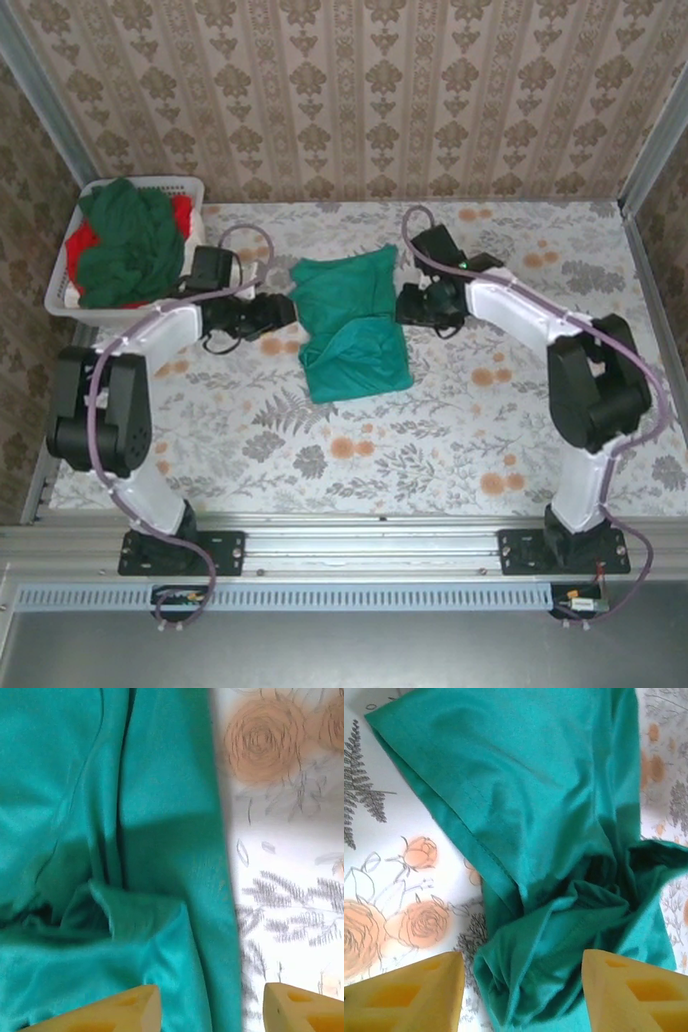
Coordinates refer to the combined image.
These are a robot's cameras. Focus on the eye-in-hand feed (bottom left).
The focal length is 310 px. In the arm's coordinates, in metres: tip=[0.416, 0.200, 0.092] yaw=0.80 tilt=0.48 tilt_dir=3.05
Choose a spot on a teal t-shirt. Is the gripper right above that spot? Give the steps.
Teal t-shirt: at (183, 952)
Where the gripper would land: (255, 935)
Offset right in the picture ≈ -0.033 m
Offset up in the picture ≈ -0.006 m
Picture right, in the arm's axes = (cos(yaw), sin(yaw)) = (cos(0.80), sin(0.80)) = (0.697, 0.717)
Picture up, in the arm's axes = (-sin(yaw), cos(yaw)) = (-0.717, 0.697)
Move = offset right × picture right + offset up × picture up = -0.033 × (0.697, 0.717) + (-0.006) × (-0.717, 0.697) = (-0.019, -0.028) m
New position = tip + move = (0.416, 0.200) + (-0.019, -0.028) = (0.397, 0.172) m
Distance to move = √((-0.019)² + (-0.028)²) = 0.034 m
Lined up (within 0.02 m)? 0.034 ≥ 0.02, so no
